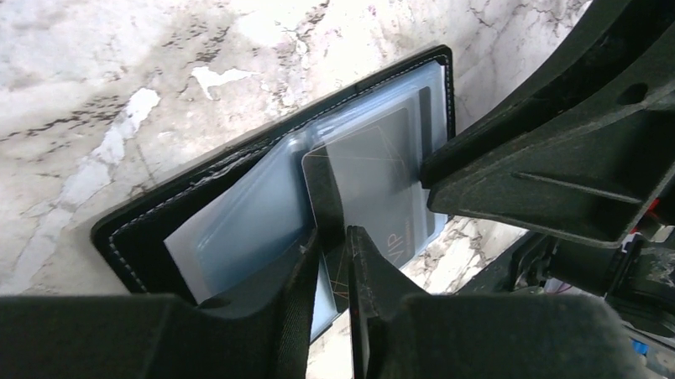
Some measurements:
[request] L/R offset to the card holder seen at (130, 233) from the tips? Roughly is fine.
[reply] 5 cm left or so.
